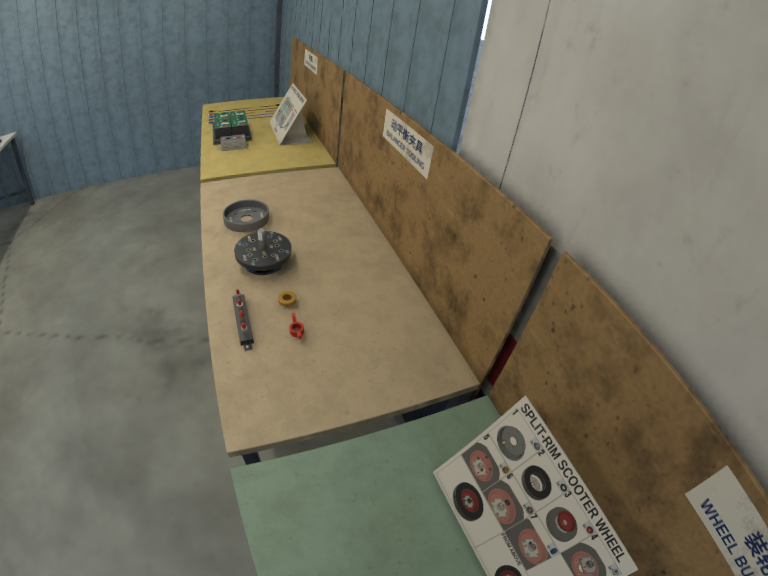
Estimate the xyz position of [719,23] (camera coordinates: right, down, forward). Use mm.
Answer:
(483, -381, 338)

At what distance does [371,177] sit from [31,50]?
3519 mm

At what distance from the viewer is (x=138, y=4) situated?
92.35 inches

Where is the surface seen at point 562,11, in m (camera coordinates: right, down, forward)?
(0.352, -0.545, 0.602)

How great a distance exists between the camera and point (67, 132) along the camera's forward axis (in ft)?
9.081

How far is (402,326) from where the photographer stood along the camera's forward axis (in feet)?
3.986

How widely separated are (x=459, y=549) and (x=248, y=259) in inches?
41.34

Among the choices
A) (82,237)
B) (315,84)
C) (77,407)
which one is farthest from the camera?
(82,237)

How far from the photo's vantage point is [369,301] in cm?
127.8

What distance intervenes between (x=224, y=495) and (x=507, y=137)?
5.622ft

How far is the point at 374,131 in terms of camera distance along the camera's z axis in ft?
4.826

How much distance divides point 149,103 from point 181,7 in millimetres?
947

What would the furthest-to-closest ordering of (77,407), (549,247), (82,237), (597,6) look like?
(82,237)
(77,407)
(549,247)
(597,6)

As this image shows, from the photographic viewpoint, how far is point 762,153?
1.143 ft

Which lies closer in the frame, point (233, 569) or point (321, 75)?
point (233, 569)

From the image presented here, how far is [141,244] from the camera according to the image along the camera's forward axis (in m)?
2.645

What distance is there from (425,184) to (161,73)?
3167mm

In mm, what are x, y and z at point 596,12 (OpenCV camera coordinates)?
(386, -501, 534)

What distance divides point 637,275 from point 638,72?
35.3 centimetres

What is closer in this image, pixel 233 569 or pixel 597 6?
pixel 597 6

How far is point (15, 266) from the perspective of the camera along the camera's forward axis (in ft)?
7.437

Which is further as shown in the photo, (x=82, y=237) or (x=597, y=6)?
(x=82, y=237)

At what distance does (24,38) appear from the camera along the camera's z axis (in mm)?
1983
